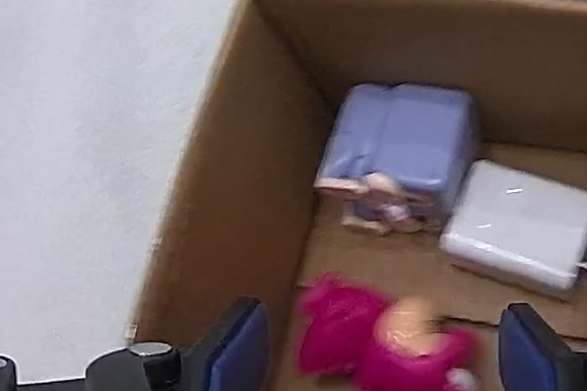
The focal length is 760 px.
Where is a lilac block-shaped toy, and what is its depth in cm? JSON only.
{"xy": [402, 145], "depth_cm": 25.6}
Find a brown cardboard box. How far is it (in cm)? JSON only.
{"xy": [577, 90], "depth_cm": 24.1}
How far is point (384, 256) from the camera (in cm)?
28.5
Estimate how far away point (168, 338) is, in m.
0.214
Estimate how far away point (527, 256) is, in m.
0.251
